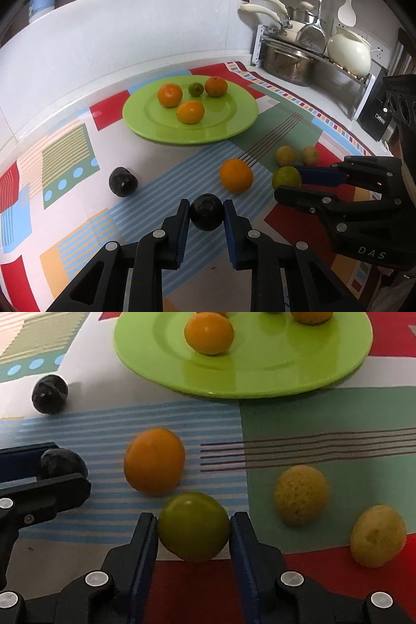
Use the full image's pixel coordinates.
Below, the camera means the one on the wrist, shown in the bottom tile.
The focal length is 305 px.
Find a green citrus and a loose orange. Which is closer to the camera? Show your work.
Green citrus: pixel (194, 532), depth ≈ 10.8 cm
Loose orange: pixel (153, 459), depth ≈ 14.5 cm
Depths: 10.8 < 14.5
Closer to the camera: green citrus
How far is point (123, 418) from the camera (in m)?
0.20
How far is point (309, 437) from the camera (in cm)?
17.1
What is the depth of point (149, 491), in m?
0.15
